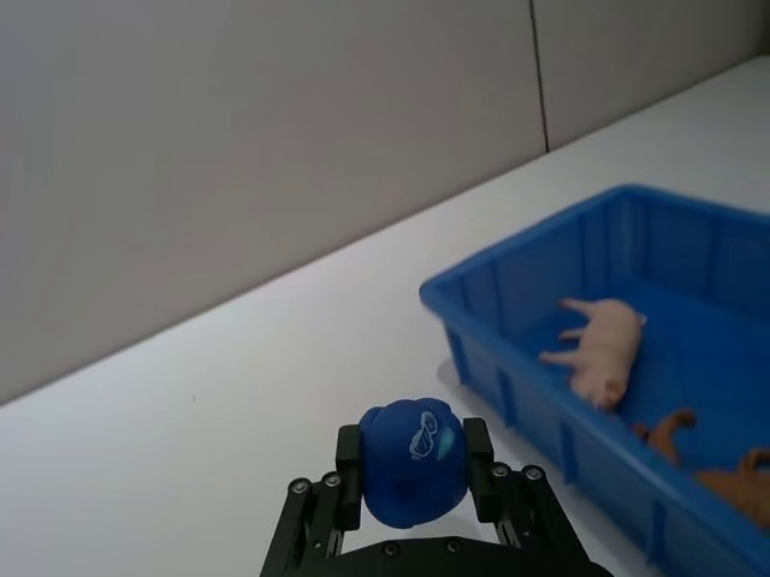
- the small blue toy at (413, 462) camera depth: 0.153 m
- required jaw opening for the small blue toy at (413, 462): 0.035 m
